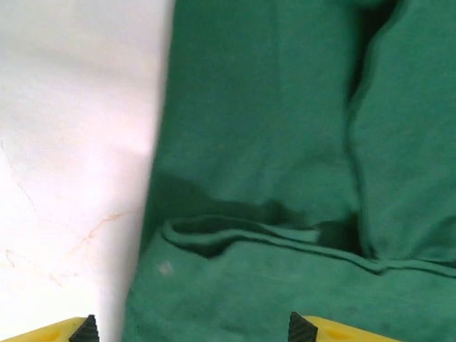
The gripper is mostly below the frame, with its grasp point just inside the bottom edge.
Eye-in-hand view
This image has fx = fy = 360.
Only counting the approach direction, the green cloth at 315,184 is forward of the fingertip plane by 115 millimeters.
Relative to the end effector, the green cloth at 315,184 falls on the right.
